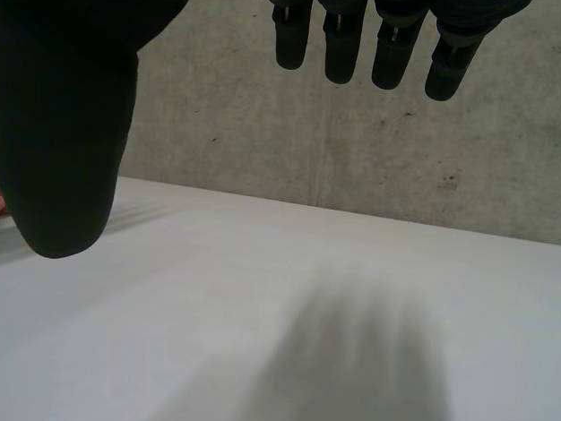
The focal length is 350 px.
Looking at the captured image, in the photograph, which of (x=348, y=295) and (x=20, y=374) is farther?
(x=348, y=295)

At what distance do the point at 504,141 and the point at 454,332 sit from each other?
0.383m

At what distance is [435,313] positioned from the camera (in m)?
0.262

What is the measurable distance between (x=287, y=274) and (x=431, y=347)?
0.135 meters

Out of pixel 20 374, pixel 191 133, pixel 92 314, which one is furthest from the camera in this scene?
pixel 191 133

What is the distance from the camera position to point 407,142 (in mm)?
553

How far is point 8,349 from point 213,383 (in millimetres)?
119

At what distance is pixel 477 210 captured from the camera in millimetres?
534

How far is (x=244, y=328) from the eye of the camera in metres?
0.229

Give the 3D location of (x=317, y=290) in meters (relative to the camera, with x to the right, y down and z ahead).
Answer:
(0.030, 0.066, 0.290)

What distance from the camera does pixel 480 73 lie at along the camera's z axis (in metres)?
0.499

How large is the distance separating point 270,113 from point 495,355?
511 mm

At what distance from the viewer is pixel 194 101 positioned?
679 mm

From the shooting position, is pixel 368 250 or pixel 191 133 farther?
pixel 191 133

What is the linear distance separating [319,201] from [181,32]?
413 millimetres

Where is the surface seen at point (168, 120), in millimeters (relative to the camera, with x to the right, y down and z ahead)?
(-228, -183, 711)

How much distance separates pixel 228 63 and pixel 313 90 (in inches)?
6.67

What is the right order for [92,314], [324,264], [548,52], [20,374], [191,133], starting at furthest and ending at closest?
[191,133] > [548,52] > [324,264] > [92,314] > [20,374]

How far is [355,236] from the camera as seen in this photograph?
1.487 ft

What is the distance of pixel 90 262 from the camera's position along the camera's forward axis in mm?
312

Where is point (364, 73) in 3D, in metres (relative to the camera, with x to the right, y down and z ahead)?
(0.132, -0.217, 0.556)

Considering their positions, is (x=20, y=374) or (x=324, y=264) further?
(x=324, y=264)

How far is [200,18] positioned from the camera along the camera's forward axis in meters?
0.640
